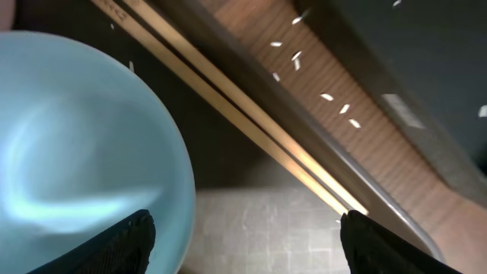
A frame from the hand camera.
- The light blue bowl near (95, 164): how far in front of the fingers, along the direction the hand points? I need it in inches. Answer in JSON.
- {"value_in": 1.7}
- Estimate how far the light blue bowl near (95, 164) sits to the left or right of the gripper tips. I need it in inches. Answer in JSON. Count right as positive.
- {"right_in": -3.2}
